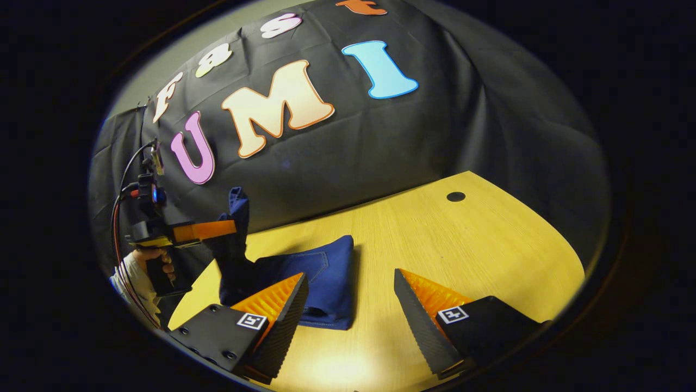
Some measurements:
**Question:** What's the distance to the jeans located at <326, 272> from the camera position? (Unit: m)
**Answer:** 0.303

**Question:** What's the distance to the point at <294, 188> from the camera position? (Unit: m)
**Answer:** 0.570

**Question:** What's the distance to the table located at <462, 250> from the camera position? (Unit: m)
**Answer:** 0.261

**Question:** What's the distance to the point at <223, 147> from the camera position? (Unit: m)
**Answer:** 0.484

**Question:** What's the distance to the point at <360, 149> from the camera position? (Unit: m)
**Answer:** 0.501

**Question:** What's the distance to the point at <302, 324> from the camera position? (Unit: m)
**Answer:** 0.232

